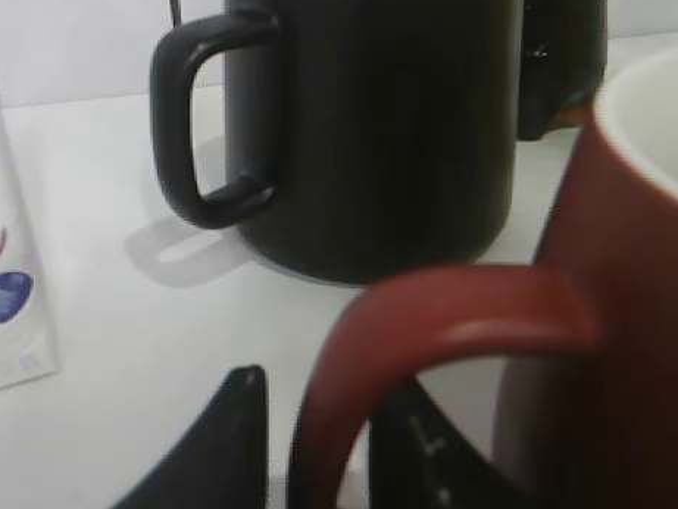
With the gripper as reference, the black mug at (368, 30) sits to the right.
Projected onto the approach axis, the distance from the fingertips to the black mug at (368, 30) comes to 78mm.
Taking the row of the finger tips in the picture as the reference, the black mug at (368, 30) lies above it.
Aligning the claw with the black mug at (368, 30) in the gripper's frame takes 13mm right and 57mm up.
